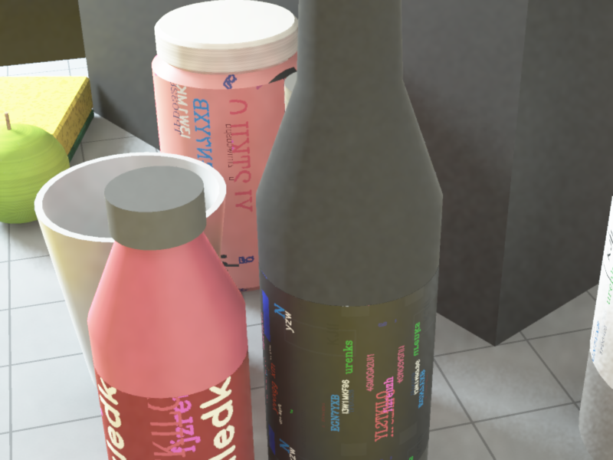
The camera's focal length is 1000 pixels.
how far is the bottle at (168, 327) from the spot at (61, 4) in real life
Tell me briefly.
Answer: Roughly 67.9 centimeters.
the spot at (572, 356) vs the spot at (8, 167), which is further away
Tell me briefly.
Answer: I think the spot at (8, 167).
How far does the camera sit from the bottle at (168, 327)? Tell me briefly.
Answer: The bottle at (168, 327) sits about 30.3 centimeters away.
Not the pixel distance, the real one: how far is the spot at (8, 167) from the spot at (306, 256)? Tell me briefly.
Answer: The distance is about 30.4 centimeters.
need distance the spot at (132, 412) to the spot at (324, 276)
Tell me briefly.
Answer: Around 7.6 centimeters, point to point.
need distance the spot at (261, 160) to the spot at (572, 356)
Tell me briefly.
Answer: It comes to 17.4 centimeters.
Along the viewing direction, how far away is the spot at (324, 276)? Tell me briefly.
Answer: Depth: 30.3 centimeters.
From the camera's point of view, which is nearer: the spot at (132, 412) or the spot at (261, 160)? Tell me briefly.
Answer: The spot at (132, 412) is closer.
